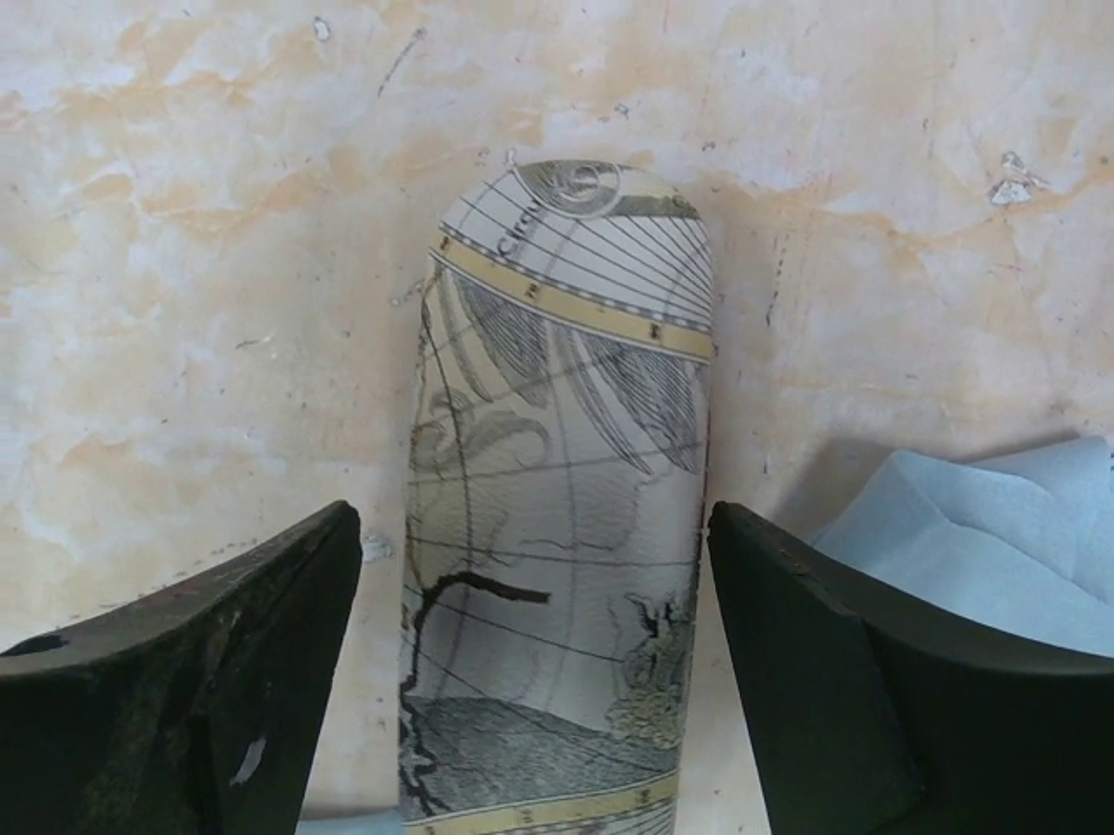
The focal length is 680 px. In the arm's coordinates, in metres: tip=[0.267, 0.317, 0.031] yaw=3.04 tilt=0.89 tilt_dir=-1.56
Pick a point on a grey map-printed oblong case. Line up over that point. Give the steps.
Grey map-printed oblong case: at (559, 442)
Where the gripper would land: (539, 515)
Gap right in the image ≈ 0.006 m
Gap up in the image ≈ 0.017 m
Image right, in the arm's axes = (cos(yaw), sin(yaw)) = (cos(3.04), sin(3.04)) = (-0.995, 0.101)
Image up, in the arm's axes = (-sin(yaw), cos(yaw)) = (-0.101, -0.995)
Move = gap right × image right + gap up × image up = 0.006 × (-0.995, 0.101) + 0.017 × (-0.101, -0.995) = (-0.008, -0.016) m
Target = tip + move = (0.267, 0.317) + (-0.008, -0.016) = (0.259, 0.301) m
Length of the move = √((-0.008)² + (-0.016)²) = 0.018 m
Lined up already (within 0.02 m)? 0.018 < 0.02, so yes
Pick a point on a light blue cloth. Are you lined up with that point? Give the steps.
Light blue cloth: at (1003, 540)
Where the gripper would land: (539, 515)
Gap right in the image ≈ 0.096 m
Gap up in the image ≈ -0.003 m
Image right, in the arm's axes = (cos(yaw), sin(yaw)) = (cos(3.04), sin(3.04)) = (-0.995, 0.101)
Image up, in the arm's axes = (-sin(yaw), cos(yaw)) = (-0.101, -0.995)
Move = gap right × image right + gap up × image up = 0.096 × (-0.995, 0.101) + (-0.003) × (-0.101, -0.995) = (-0.095, 0.013) m
Target = tip + move = (0.267, 0.317) + (-0.095, 0.013) = (0.172, 0.330) m
Length of the move = √((-0.095)² + 0.013²) = 0.096 m
Lined up (within 0.02 m)? 0.096 ≥ 0.02, so no
